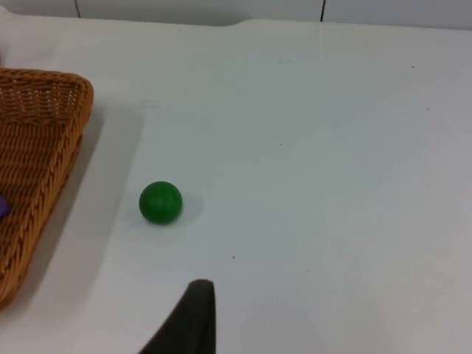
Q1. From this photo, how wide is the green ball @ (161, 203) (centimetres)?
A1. 4.4cm.

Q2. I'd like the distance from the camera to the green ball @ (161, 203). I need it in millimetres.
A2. 451mm.

